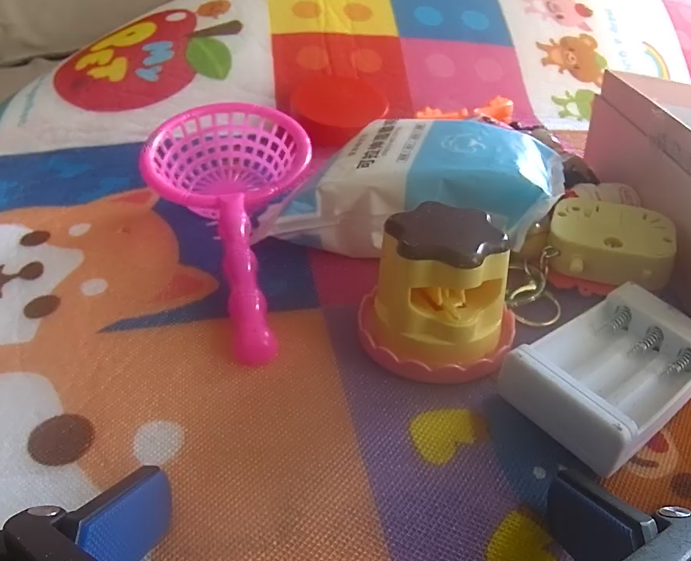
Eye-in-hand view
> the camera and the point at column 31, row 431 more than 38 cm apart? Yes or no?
no
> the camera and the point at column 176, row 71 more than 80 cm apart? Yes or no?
no
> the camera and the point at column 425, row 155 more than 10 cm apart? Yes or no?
yes
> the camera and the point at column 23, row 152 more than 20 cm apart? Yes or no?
yes
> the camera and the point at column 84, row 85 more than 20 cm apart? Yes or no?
yes
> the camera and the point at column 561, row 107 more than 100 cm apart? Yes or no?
no
